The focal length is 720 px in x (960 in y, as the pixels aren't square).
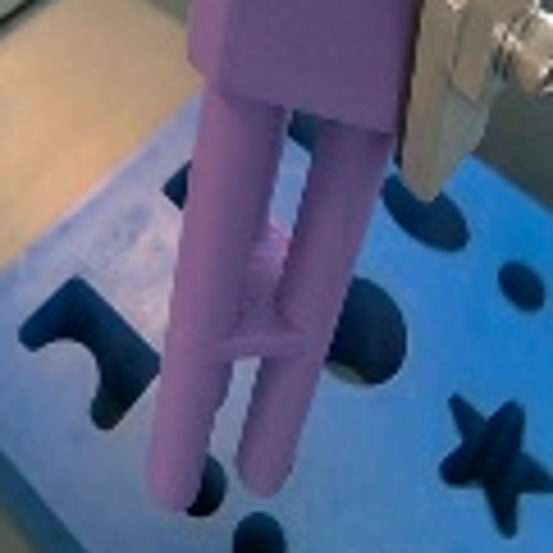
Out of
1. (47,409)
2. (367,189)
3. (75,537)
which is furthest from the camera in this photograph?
(47,409)

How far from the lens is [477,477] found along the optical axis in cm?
32.3

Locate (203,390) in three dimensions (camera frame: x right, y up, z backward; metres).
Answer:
(-0.018, -0.020, -0.177)

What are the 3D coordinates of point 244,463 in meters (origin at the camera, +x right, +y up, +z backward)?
(-0.009, -0.040, -0.209)

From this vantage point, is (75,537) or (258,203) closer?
(258,203)

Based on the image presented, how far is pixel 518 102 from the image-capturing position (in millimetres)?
408

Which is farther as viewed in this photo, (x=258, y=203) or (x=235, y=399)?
(x=235, y=399)

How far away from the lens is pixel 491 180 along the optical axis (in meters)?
0.356

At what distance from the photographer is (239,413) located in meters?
0.274

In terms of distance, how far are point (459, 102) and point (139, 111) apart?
1.064 feet

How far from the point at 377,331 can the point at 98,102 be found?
201 mm

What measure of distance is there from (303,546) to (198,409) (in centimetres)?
9.1

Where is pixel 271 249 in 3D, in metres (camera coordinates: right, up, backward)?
(-0.001, 0.006, -0.188)

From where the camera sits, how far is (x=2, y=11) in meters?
0.439

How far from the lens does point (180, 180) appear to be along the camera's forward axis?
1.100 ft

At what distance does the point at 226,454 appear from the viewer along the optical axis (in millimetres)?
266

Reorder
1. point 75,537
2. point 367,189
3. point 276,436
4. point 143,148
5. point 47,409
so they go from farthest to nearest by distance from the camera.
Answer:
point 143,148 > point 47,409 > point 75,537 > point 276,436 > point 367,189

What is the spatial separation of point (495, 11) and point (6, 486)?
0.761ft

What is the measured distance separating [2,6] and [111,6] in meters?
0.068

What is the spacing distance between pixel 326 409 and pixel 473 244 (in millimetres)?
102

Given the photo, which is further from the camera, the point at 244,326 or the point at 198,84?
the point at 198,84

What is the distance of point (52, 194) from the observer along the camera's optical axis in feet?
1.249

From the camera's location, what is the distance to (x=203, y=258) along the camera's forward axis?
6.15 inches
